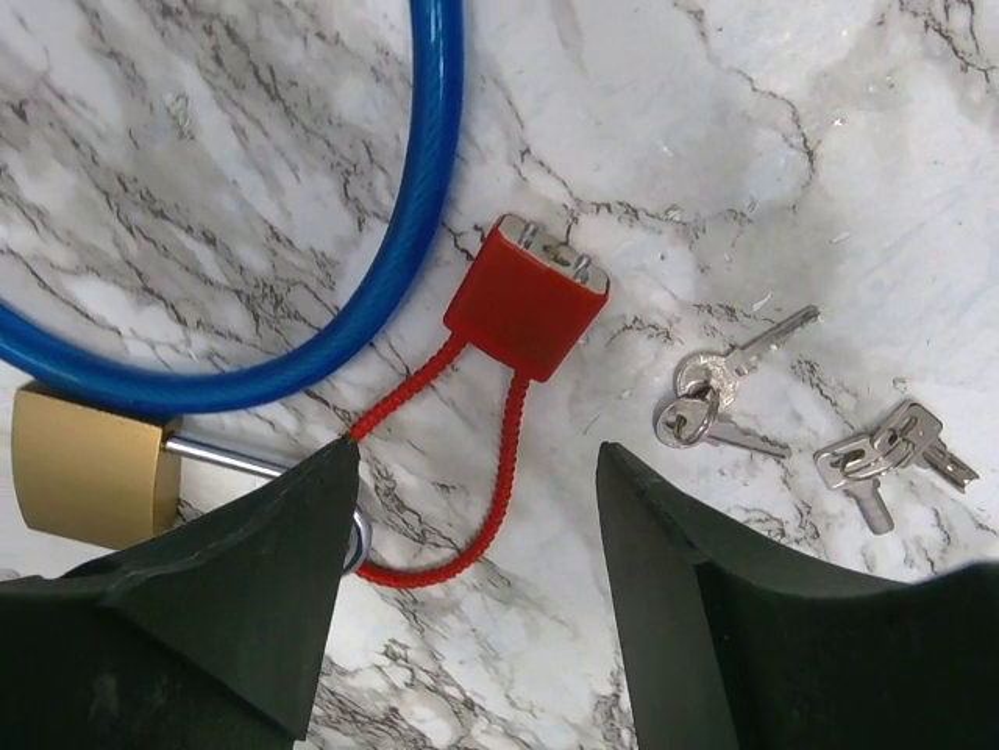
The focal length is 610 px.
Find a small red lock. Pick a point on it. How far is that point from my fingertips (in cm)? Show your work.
Where the fingertips would meet: pixel (477, 459), depth ≈ 14.9 cm
Small red lock: pixel (528, 297), depth ≈ 15.2 cm
Forward = object depth − fingertip depth = 15.2 − 14.9 = 0.3 cm
Right of the fingertips ≈ 1.2 cm
Down from the fingertips ≈ -4.0 cm
Distance = √(forward² + right² + down²) = √(0.3² + 1.2² + (-4.0)²) = 4.2 cm
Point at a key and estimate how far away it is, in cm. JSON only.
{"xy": [720, 371], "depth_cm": 17.9}
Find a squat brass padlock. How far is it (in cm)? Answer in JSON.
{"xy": [95, 475], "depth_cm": 19.2}
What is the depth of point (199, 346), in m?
0.187
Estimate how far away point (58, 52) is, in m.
0.152
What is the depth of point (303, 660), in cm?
11.0
